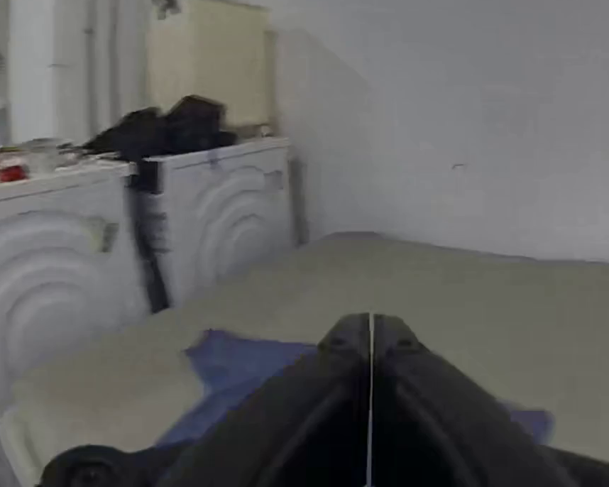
range to the surface at (561,15)	84.2 centimeters
range to the surface at (65,42)	143.3 centimeters
the surface at (470,99) camera range	109.0 centimeters
camera-to-surface at (339,42) distance	129.3 centimeters
closest between the surface at (495,244) and the surface at (561,318)	The surface at (561,318)
distance camera to the surface at (366,228)	145.2 centimeters
3D distance between the surface at (495,244) and the surface at (470,99)	46.7 centimeters
3D dist the surface at (339,42) to the surface at (561,318)	113.0 centimeters
